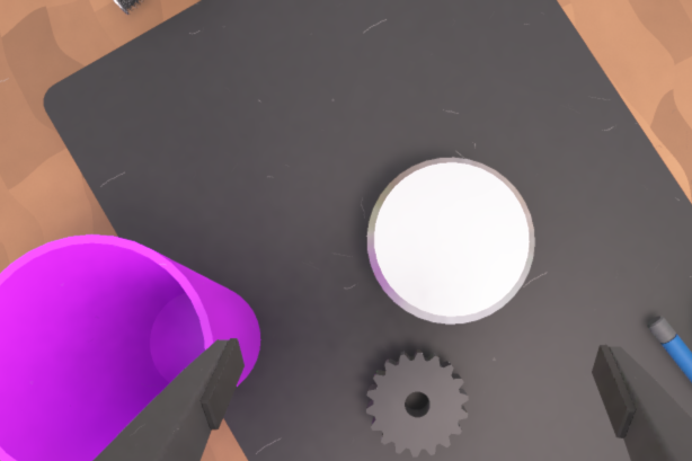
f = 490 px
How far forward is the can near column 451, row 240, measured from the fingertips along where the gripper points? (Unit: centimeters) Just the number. 11.4
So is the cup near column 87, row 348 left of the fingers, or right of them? left
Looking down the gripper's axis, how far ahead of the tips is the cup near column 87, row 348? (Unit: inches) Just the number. 2.7
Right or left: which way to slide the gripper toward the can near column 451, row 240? right
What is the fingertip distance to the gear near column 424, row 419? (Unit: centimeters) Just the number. 13.3
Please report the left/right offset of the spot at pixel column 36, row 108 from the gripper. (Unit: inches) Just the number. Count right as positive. -8.8
